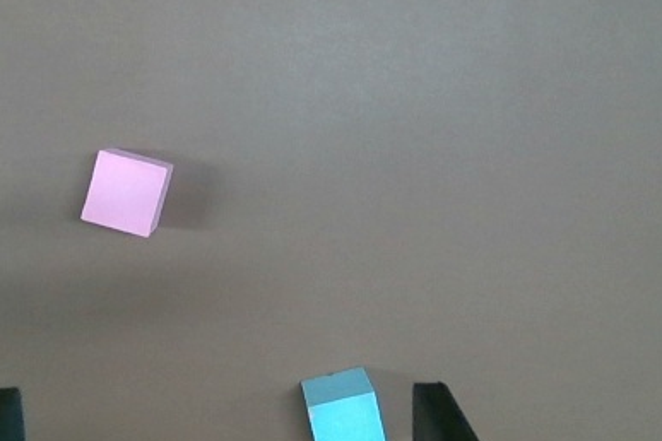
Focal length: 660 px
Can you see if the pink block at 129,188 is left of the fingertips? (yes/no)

yes

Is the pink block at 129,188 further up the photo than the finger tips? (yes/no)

Yes.

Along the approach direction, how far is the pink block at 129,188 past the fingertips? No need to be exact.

The forward distance from the fingertips along the gripper's pointing direction to the pink block at 129,188 is 39 cm.

